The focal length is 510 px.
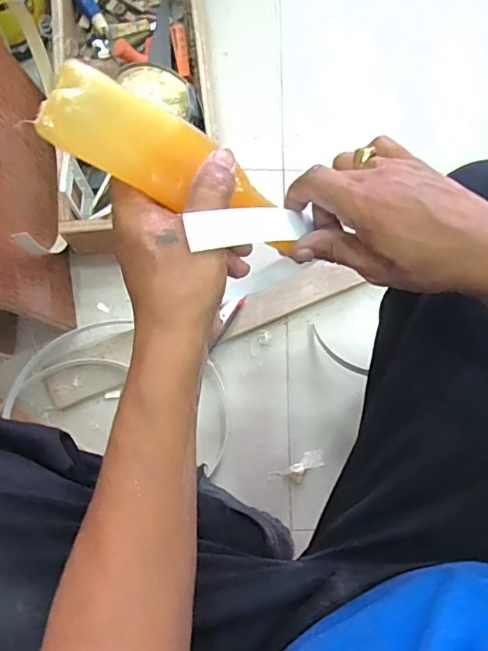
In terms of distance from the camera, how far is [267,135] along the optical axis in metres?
0.899

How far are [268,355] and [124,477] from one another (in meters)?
0.541

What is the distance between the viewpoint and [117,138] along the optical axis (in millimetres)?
304

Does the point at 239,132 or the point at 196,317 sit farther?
the point at 239,132

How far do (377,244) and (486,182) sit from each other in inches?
6.12

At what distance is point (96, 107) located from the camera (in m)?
0.294

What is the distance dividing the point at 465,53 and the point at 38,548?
49.43 inches

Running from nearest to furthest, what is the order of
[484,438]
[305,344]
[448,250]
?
[448,250] < [484,438] < [305,344]

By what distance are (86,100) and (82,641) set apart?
0.296 meters

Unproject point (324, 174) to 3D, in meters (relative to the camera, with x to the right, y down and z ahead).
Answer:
(0.052, -0.097, 0.326)

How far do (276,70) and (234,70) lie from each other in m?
0.077

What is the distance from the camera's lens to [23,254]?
687 millimetres

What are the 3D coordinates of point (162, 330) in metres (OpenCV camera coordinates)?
(-0.049, 0.003, 0.301)

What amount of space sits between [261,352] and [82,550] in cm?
54.5

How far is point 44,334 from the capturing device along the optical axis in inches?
31.46

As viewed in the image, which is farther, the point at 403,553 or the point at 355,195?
the point at 403,553

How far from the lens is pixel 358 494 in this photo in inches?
17.03

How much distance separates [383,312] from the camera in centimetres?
47.5

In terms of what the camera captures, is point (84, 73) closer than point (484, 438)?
Yes

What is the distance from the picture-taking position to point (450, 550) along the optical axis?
0.401 meters

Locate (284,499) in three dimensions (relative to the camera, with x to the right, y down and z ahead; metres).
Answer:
(0.061, 0.265, 0.772)

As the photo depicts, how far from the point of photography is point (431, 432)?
1.319 feet

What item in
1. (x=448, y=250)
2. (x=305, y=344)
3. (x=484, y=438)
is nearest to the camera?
(x=448, y=250)
